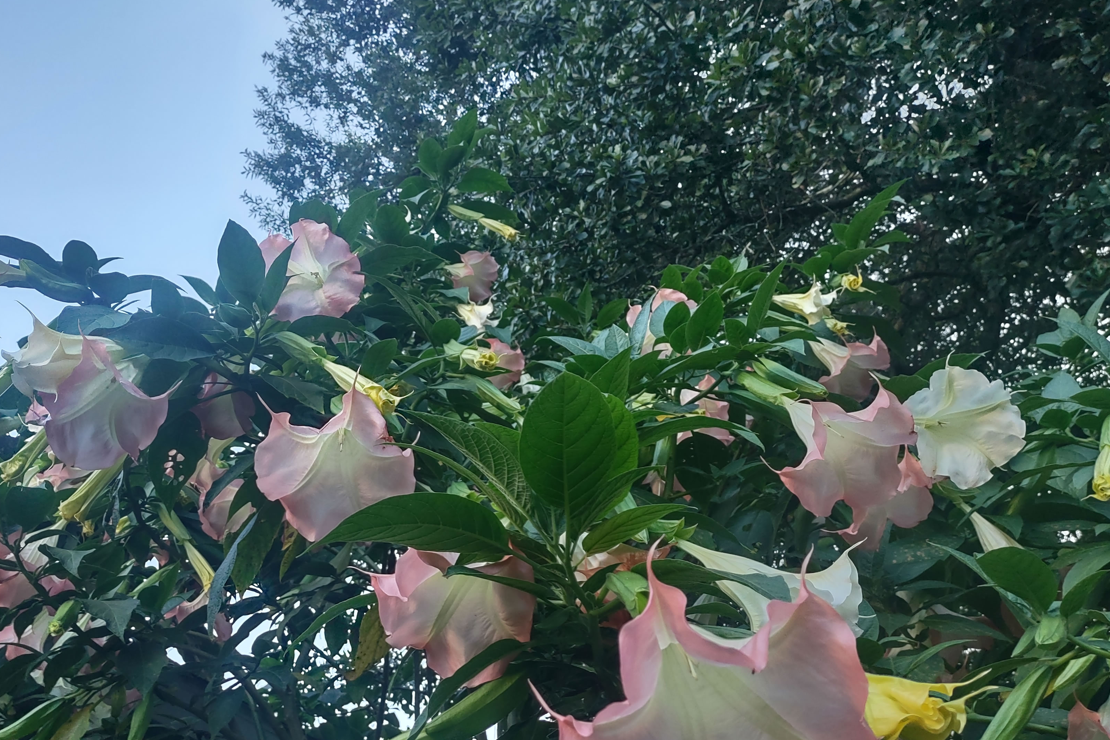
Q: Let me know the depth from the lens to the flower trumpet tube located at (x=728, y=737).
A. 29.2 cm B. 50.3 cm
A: B.
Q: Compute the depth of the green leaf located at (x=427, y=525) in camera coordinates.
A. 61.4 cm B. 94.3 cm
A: A.
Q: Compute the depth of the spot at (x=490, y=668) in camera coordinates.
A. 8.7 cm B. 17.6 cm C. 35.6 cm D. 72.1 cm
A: D.
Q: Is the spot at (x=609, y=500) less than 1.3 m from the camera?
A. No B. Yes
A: B.
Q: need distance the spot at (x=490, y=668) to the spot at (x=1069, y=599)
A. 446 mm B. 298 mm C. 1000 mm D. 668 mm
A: A.
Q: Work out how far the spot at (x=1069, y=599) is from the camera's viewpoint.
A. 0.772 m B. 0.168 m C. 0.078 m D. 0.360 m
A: A.
